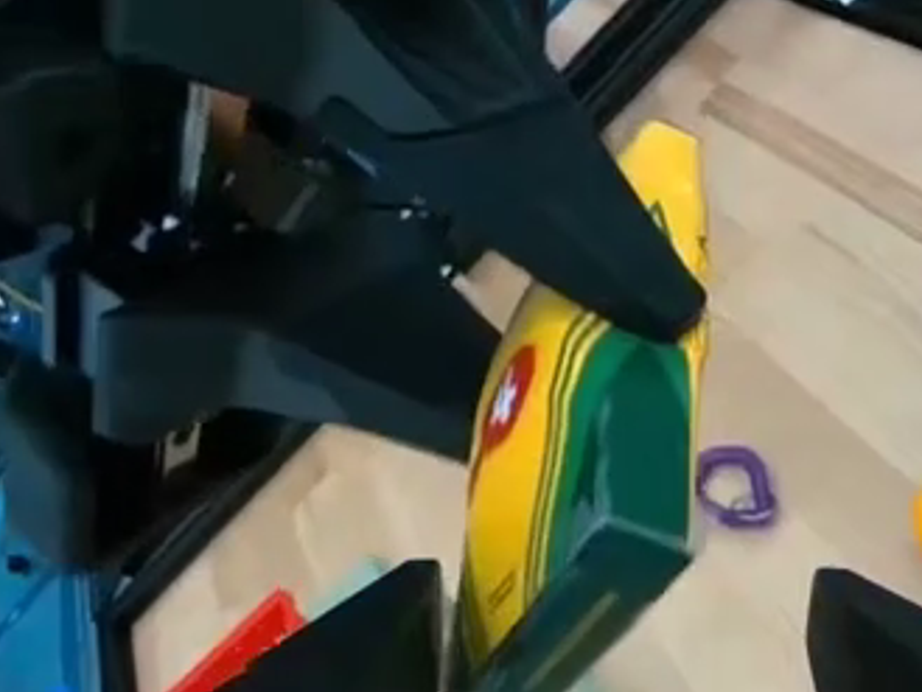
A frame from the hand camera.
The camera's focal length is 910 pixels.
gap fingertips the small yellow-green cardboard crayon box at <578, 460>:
0.7 inches
